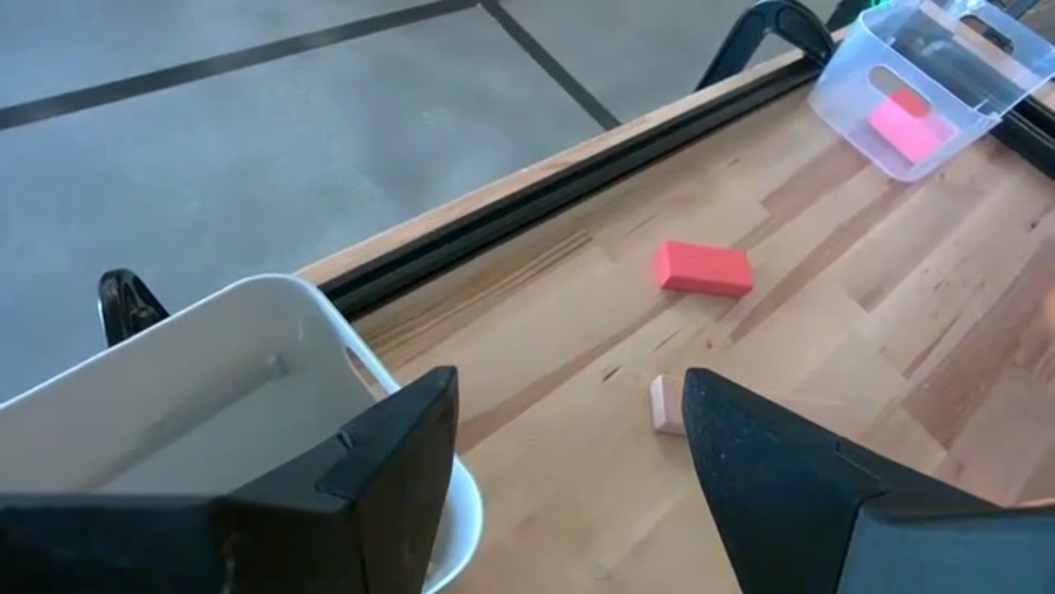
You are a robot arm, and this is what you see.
the orange block located at column 698, row 269 tip-to-tip length - 66 mm
the orange block located at column 698, row 269 to the pale wood block located at column 665, row 390 straight line - 91 mm
the orange block located at column 698, row 269 span across - 32 mm
the orange block located at column 698, row 269 distance from viewpoint - 354 mm
